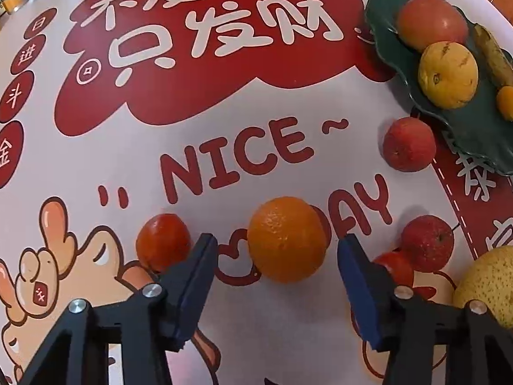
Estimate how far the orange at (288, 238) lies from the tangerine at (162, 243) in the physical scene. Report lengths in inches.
~2.3 inches
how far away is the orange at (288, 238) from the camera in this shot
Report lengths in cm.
~10.8 centimeters
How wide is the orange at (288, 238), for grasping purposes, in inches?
~1.4 inches
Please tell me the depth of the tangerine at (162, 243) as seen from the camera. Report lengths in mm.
~113 millimeters
